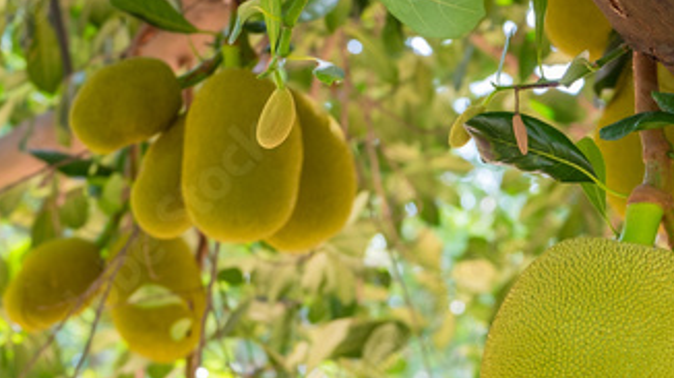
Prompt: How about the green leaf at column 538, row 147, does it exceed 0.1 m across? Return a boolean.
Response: false

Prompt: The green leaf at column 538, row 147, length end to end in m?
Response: Around 0.14 m long.

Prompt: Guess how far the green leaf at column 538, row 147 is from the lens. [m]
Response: Around 1.56 m.

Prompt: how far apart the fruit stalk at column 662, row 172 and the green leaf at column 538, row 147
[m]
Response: My estimate is 0.13 m.

